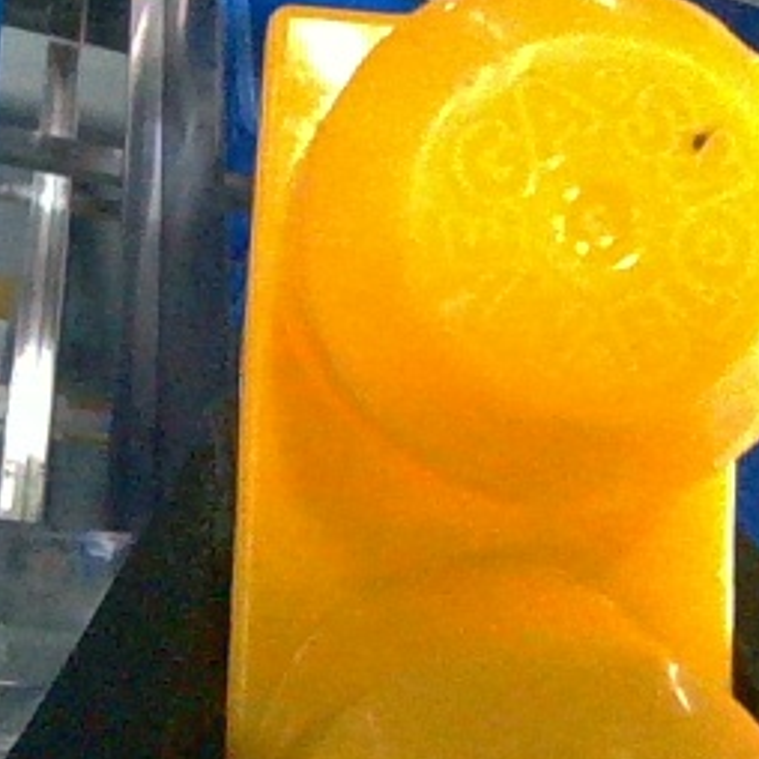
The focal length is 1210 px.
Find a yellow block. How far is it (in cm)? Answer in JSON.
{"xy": [584, 255], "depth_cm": 5.9}
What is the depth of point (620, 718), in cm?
6.1
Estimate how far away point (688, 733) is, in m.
0.061
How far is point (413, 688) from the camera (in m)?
0.063
